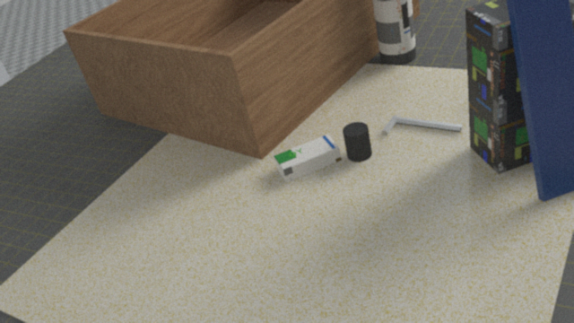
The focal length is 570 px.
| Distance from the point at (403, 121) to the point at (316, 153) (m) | 0.10 |
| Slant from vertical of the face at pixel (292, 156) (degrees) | 90 |
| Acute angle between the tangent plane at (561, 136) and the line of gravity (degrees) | 17 |
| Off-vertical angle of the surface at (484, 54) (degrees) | 0 |
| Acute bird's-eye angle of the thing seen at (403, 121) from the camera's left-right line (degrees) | 32 |
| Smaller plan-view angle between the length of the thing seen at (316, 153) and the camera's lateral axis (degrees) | 21 |
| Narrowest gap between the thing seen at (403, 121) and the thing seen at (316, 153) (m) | 0.05 |
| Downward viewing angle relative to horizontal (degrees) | 35 |
